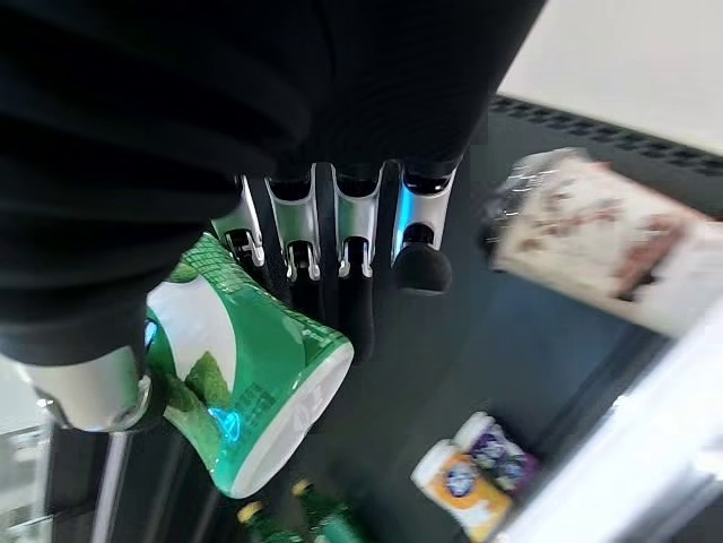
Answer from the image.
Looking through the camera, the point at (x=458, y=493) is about 383 millimeters away.
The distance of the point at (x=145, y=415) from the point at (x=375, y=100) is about 88 millimeters.
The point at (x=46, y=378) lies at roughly 69 millimeters from the camera.
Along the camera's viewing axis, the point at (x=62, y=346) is 64 millimeters out.
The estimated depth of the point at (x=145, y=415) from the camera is 89 millimeters.
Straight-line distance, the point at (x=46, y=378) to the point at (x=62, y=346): 11 millimeters.
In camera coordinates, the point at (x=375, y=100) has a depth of 63 millimeters.
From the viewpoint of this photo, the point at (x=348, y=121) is 68 millimeters away.
